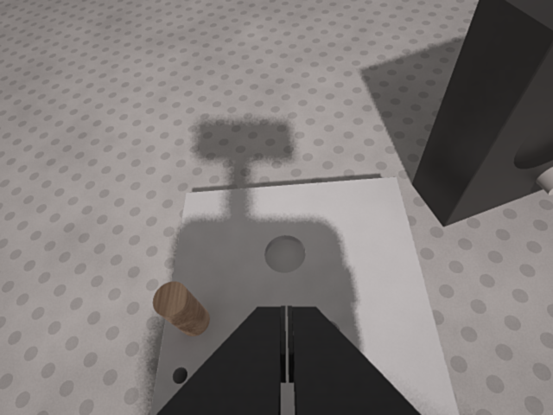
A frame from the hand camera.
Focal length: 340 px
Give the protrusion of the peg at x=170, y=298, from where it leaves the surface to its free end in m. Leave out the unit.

0.033

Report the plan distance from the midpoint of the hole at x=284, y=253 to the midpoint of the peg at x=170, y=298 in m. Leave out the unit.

0.056

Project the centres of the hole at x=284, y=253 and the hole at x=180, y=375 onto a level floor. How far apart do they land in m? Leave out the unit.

0.075

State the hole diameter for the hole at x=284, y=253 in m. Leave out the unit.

0.022

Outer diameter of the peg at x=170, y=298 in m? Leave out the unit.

0.015

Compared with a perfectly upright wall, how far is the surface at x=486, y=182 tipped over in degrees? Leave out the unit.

0

